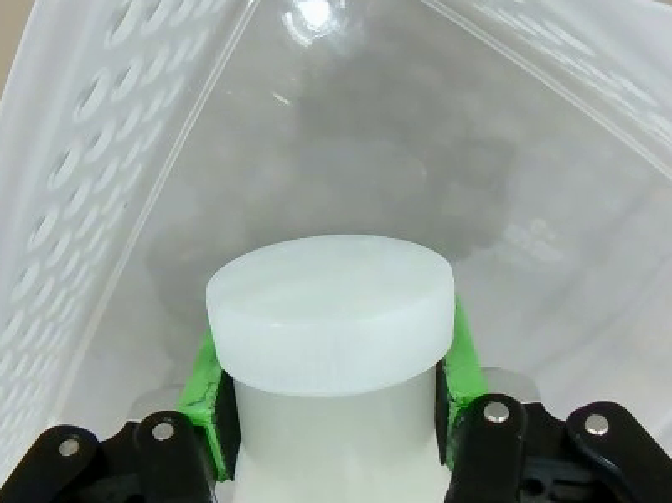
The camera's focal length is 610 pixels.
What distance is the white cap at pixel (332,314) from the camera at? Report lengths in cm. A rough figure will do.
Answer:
The white cap at pixel (332,314) lies at roughly 11 centimetres from the camera.
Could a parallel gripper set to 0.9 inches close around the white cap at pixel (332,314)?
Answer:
No.
